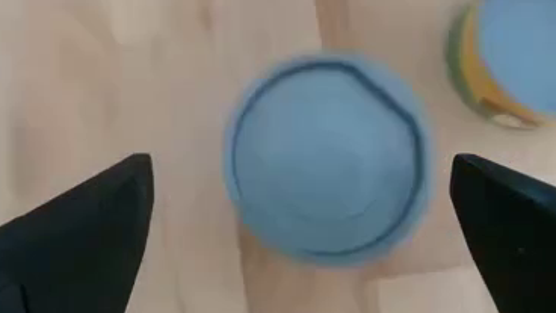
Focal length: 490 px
In the end effector's frame, what's the up/down move from the current aim to the tomato can @ column 555, row 40? Answer: 0.008 metres up
left or right to line up w/ the tomato can @ column 555, row 40? Answer: right
How much further along its pointing direction must the tool tip go to reach the level of the tomato can @ column 555, row 40? Answer: 0.082 metres
